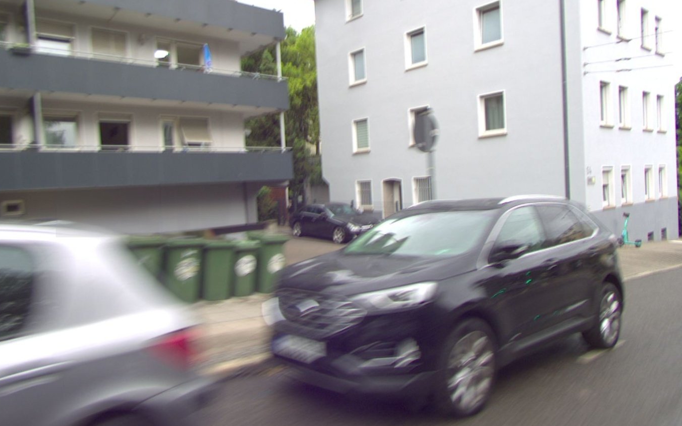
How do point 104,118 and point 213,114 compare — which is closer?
point 104,118

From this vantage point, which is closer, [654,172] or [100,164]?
[100,164]

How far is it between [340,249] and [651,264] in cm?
1267

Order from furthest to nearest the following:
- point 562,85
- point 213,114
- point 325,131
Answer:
point 325,131 → point 213,114 → point 562,85

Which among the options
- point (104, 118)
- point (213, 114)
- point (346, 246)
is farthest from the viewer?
point (213, 114)

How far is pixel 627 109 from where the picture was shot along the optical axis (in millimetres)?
20335

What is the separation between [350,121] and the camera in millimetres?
25395

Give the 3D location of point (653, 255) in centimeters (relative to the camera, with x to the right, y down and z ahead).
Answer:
(982, 128, 1645)

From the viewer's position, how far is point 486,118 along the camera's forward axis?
2261cm

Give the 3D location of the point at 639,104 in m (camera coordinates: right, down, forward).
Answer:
(11.83, -4.17, 20.65)

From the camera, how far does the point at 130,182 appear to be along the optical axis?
51.6ft

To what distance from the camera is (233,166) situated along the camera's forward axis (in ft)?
60.0

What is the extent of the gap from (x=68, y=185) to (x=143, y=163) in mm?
2460

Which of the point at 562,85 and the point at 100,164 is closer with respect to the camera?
the point at 100,164

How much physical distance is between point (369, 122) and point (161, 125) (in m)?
9.75

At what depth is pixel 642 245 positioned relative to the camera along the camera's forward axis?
19021 millimetres

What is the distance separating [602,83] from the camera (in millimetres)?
18240

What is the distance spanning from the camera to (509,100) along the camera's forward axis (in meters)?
19.1

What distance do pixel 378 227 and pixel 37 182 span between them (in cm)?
1240

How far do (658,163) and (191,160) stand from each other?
19.5m

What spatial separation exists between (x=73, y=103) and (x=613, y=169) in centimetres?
1926

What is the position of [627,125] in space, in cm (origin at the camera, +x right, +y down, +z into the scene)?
(1083, -320, 1969)

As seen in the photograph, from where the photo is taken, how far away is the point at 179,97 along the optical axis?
16892 mm
